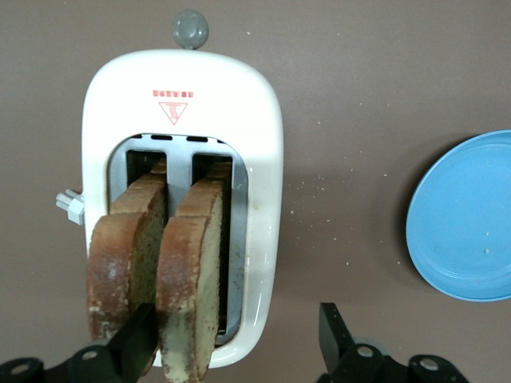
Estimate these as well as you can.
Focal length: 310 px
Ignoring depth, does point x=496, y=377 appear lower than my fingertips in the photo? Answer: yes
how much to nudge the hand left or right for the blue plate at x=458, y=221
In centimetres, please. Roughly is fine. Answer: 24 to the right
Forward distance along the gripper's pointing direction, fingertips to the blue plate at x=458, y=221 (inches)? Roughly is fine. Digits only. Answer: 8
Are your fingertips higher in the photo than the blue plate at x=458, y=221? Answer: no
